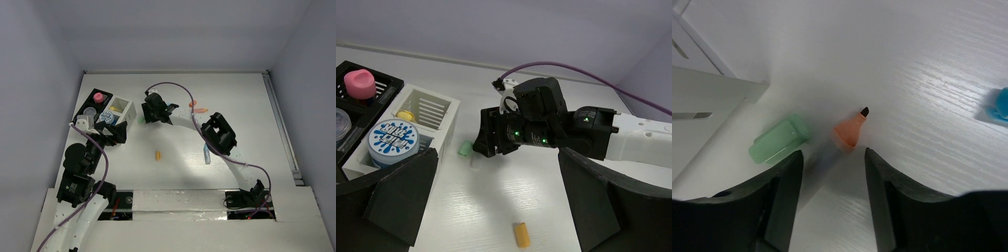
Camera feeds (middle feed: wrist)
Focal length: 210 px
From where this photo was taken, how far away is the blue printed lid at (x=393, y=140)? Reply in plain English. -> Estimated at 27.1 cm.
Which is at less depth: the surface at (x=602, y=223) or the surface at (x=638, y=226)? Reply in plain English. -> Closer: the surface at (x=638, y=226)
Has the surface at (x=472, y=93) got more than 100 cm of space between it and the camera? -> no
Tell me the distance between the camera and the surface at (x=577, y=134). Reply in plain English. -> About 30.7 cm.
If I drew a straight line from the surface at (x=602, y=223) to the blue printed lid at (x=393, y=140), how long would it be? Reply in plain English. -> Looks like 26.7 cm.
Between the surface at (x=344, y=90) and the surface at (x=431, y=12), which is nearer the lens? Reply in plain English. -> That would be the surface at (x=344, y=90).
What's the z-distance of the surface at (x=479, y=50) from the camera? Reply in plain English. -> It's 70.6 cm away.
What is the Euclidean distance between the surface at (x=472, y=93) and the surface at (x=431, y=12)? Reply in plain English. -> It's about 25.3 cm.
